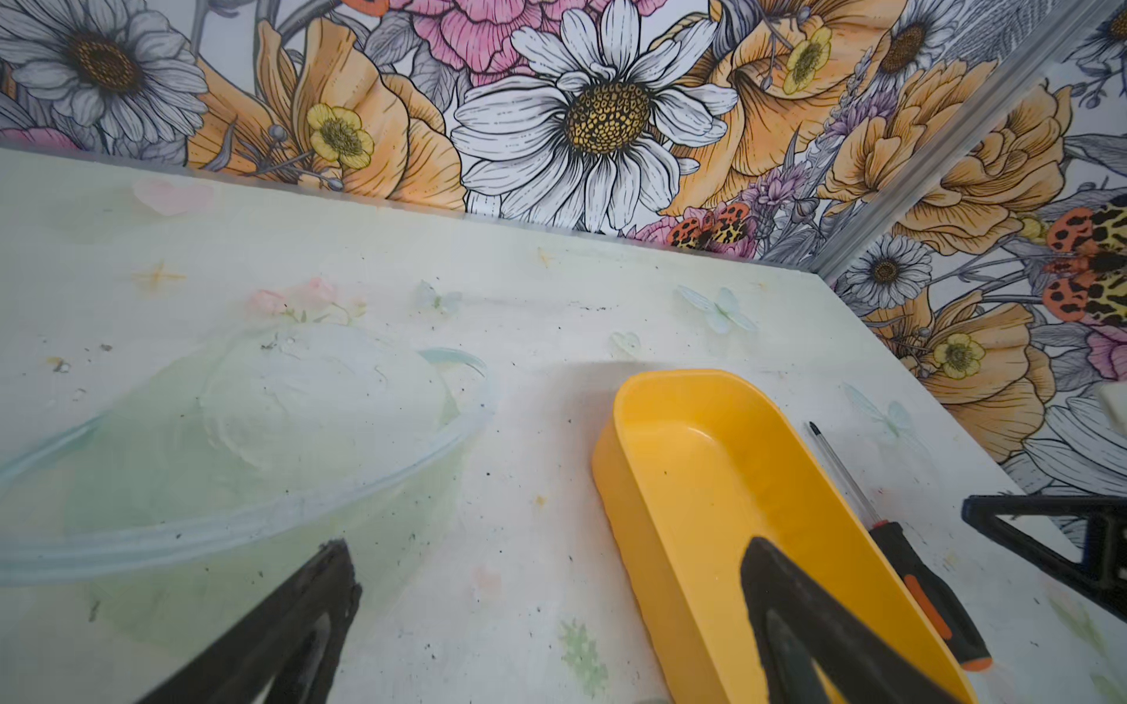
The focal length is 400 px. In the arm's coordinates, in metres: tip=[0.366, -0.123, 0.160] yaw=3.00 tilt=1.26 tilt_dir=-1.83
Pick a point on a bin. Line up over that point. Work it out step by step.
Bin: pixel (702, 464)
Spot straight below the gripper: (451, 660)
Error right in the image ≈ 0.186 m
Error up in the image ≈ 0.133 m
Image right, in the arm's axes = (cos(yaw), sin(yaw)) = (cos(3.00), sin(3.00)) = (-0.990, 0.141)
Image up, in the arm's axes = (-sin(yaw), cos(yaw)) = (-0.141, -0.990)
Move = error right × image right + error up × image up = 0.186 × (-0.990, 0.141) + 0.133 × (-0.141, -0.990) = (-0.203, -0.105) m
Target = tip + move = (0.366, -0.123) + (-0.203, -0.105) = (0.163, -0.228) m
Length of the move = √((-0.203)² + (-0.105)²) = 0.229 m
Lined up already (within 0.02 m)? 0.229 ≥ 0.02, so no
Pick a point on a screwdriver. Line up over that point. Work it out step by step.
Screwdriver: pixel (914, 567)
Spot straight below the gripper: (451, 660)
Error right in the image ≈ 0.368 m
Error up in the image ≈ 0.072 m
Image right, in the arm's axes = (cos(yaw), sin(yaw)) = (cos(3.00), sin(3.00)) = (-0.990, 0.141)
Image up, in the arm's axes = (-sin(yaw), cos(yaw)) = (-0.141, -0.990)
Move = error right × image right + error up × image up = 0.368 × (-0.990, 0.141) + 0.072 × (-0.141, -0.990) = (-0.374, -0.019) m
Target = tip + move = (0.366, -0.123) + (-0.374, -0.019) = (-0.008, -0.142) m
Length of the move = √((-0.374)² + (-0.019)²) = 0.374 m
Lined up already (within 0.02 m)? 0.374 ≥ 0.02, so no
